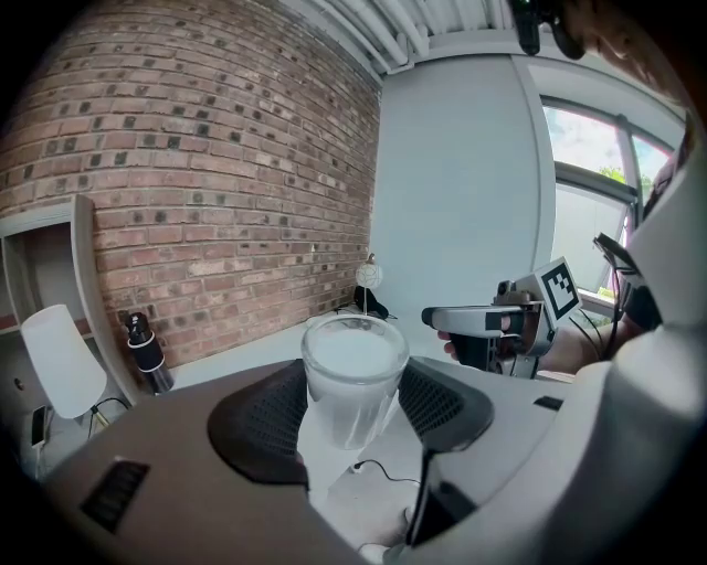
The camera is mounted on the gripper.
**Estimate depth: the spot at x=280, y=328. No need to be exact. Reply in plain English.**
Approximately 0.76 meters.

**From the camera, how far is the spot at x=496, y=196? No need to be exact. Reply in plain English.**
I'd estimate 0.76 meters.

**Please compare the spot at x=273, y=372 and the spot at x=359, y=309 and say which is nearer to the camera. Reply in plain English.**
The spot at x=273, y=372 is closer to the camera.

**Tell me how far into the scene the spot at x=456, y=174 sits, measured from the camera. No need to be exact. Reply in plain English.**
The spot at x=456, y=174 sits about 0.85 meters away.

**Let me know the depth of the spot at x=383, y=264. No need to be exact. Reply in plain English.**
1.20 meters from the camera.

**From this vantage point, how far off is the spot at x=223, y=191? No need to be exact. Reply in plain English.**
It's about 0.44 meters away.

